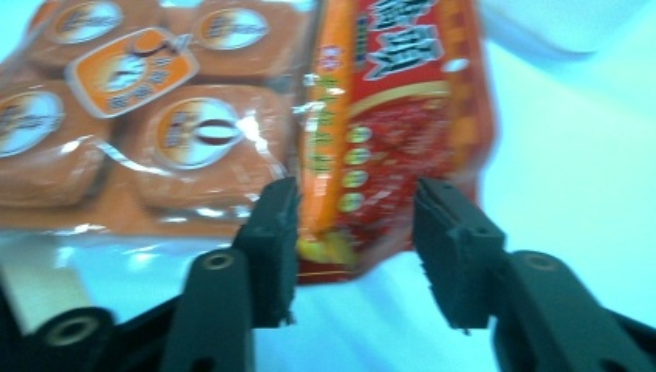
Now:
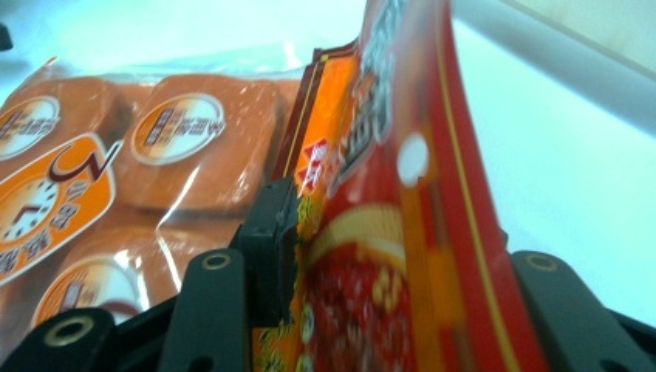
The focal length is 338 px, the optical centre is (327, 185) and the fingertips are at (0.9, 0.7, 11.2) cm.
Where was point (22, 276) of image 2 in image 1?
[137, 109]
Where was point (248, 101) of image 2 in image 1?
[280, 15]
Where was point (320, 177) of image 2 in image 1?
[341, 66]
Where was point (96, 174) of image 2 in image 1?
[175, 53]
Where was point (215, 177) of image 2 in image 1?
[271, 58]
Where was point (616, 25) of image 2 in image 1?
out of view
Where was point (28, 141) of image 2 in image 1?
[100, 30]
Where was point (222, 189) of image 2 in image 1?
[276, 65]
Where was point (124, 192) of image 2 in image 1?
[203, 64]
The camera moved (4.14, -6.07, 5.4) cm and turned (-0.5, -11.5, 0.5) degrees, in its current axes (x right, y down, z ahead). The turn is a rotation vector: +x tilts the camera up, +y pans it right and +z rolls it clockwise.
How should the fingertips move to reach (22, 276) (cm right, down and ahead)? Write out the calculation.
Same point in image 1: (137, 109)
Lens distortion: small
Without the rotation = (137, 109) rotated by (0.5, 11.5, -0.5) degrees = (217, 114)
Shift in x = 217 - 22 = 195 px
Pixels from centre = 217 - 327 = -110 px
Depth = (focal length * move right - pixels from centre * move ahead) / shift = (338 * 4.14 - (-110) * 5.4) / 195 = (1399.32 - (-594)) / 195 = 1993.32 / 195 = 10.2 cm
Right of the camera = (x - centre x) * depth / focal length = (22 - 327) * 10.2 / 338 = -9.2 cm
Down from the camera = (y - centre y) * depth / focal length = (276 - 185) * 10.2 / 338 = 2.7 cm
Offset = (right, down, depth) - fingertips = (-9.2, 2.7, 10.2) - (0.9, 0.7, 11.2) = (-10.1, 2.0, -1.0) cm
Would closing now pinch that exact spot? no
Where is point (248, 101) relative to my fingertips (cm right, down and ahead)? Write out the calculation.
Same point in image 1: (280, 15)
Lens distortion: small
Without the rotation = (280, 15) rotated by (0.5, 11.5, -0.5) degrees = (347, 13)
Shift in x = 347 - 248 = 99 px
Pixels from centre = 347 - 327 = 20 px
Depth = (focal length * move right - pixels from centre * move ahead) / shift = (338 * 4.14 - 20 * 5.4) / 99 = (1399.32 - 108) / 99 = 1291.32 / 99 = 13.0 cm
Right of the camera = (x - centre x) * depth / focal length = (248 - 327) * 13.0 / 338 = -3.0 cm
Down from the camera = (y - centre y) * depth / focal length = (101 - 185) * 13.0 / 338 = -3.2 cm
Offset = (right, down, depth) - fingertips = (-3.0, -3.2, 13.0) - (0.9, 0.7, 11.2) = (-3.9, -3.9, 1.8) cm
Would closing now pinch that exact spot? no
